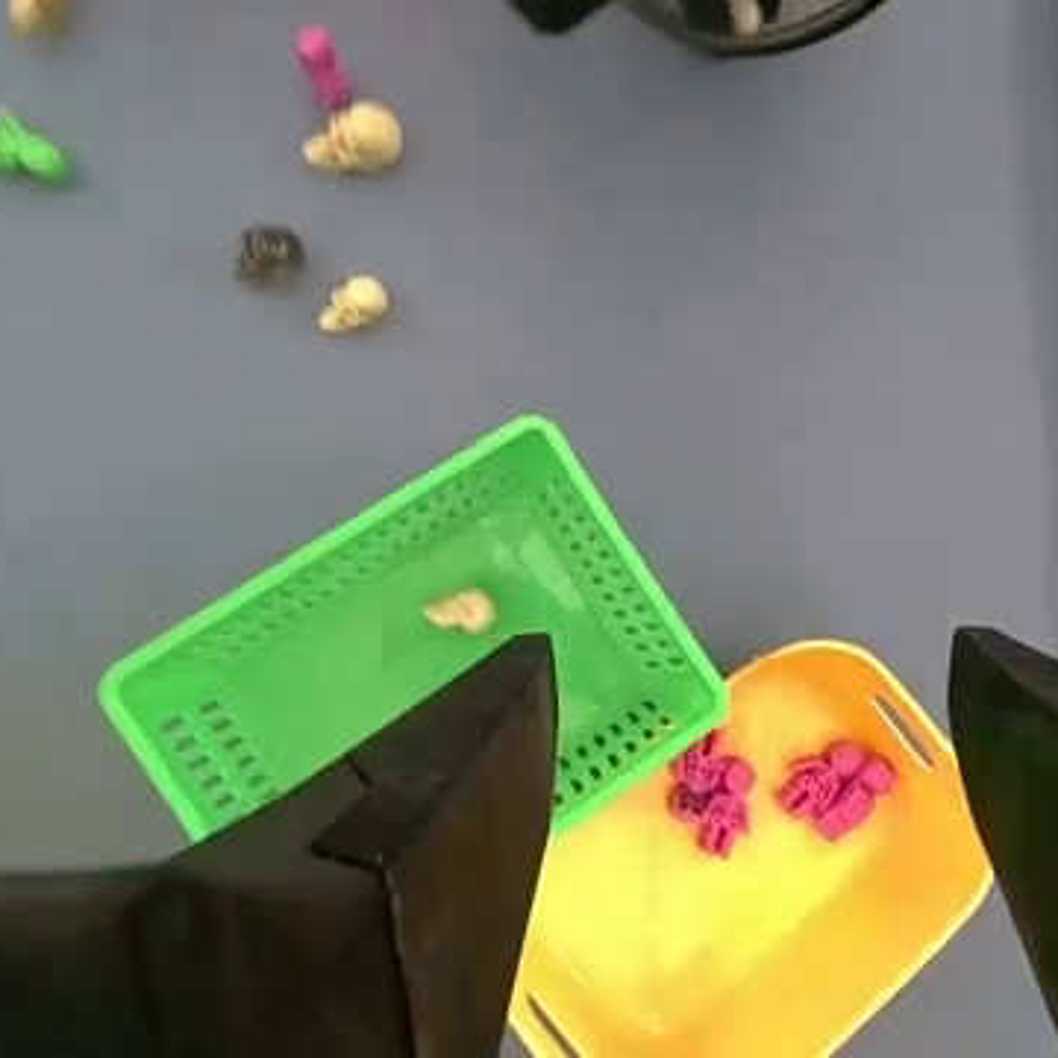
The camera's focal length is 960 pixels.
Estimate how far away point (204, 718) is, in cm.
30.4
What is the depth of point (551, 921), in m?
0.332
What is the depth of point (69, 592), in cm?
32.0
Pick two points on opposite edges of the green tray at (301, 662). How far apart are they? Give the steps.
Real span ≈ 14.9 cm
Edge pixels: (197, 836), (638, 561)
Span in pixels = √((638 − 197)² + (836 − 561)²) = 520 px
